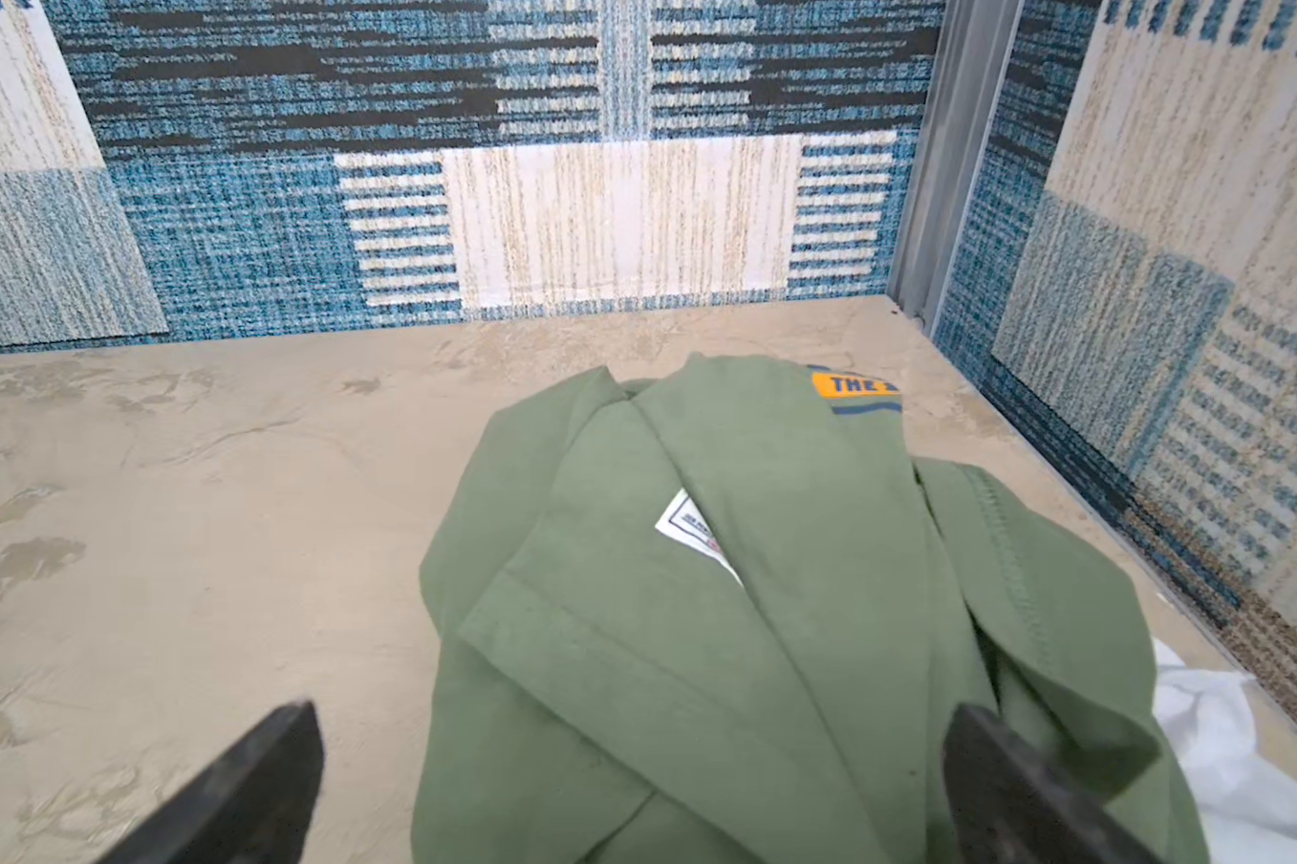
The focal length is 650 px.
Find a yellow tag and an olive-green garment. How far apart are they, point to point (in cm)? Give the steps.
Yellow tag: at (856, 387), depth ≈ 21.0 cm
Olive-green garment: at (716, 614), depth ≈ 16.7 cm
Gap across the image ≈ 7.5 cm
Depth gap = 21.0 − 16.7 = 4.3 cm
Total distance = √(gap across the image² + depth gap²) = √(7.5² + 4.3²) = 8.6 cm
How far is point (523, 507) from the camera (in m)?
0.220
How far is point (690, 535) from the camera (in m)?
0.184
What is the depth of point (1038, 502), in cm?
31.5
